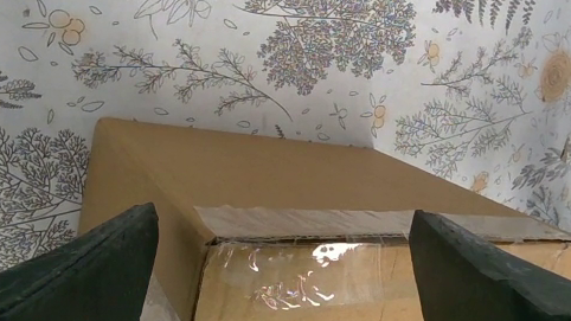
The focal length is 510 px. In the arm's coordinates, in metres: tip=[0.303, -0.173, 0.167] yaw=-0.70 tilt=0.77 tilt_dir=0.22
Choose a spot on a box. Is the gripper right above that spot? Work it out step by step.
Box: pixel (278, 200)
Spot straight below the gripper: (247, 198)
Error right in the image ≈ 0.016 m
Error up in the image ≈ -0.007 m
Image right, in the arm's axes = (cos(yaw), sin(yaw)) = (cos(-0.70), sin(-0.70)) = (0.765, -0.644)
Image up, in the arm's axes = (-sin(yaw), cos(yaw)) = (0.644, 0.765)
Move = error right · image right + error up · image up = 0.016 · (0.765, -0.644) + (-0.007) · (0.644, 0.765) = (0.008, -0.016) m
Goal = tip + move = (0.303, -0.173) + (0.008, -0.016) = (0.311, -0.189) m
Distance to move = √(0.008² + (-0.016)²) = 0.018 m
Lined up (within 0.02 m)? 0.018 < 0.02, so yes
